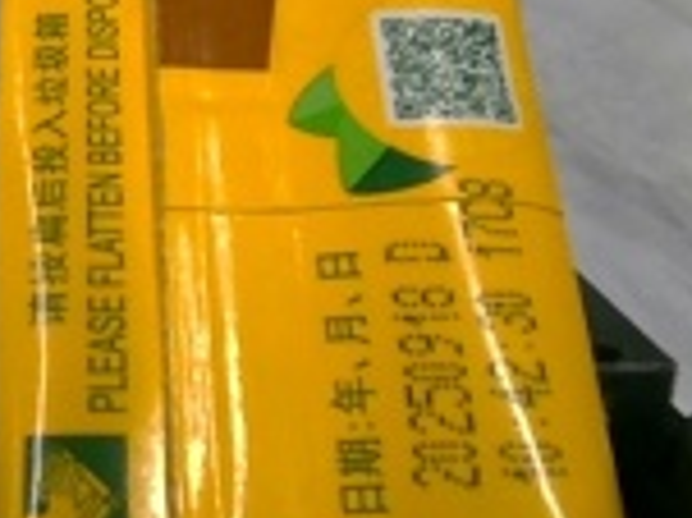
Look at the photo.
Estimate the distance from the camera to the spot at pixel [359, 139]. Use centimetres.
8.4 cm

I want to know how far the spot at pixel [565, 479] is from the camera. Use centimetres.
7.1 cm

From this vantage point, how far off is the spot at pixel [469, 254]? Use centimetres.
7.5 cm

What is the direct line distance between the spot at pixel [84, 222] and the spot at pixel [469, 254]? Use centimetres.
2.8 cm

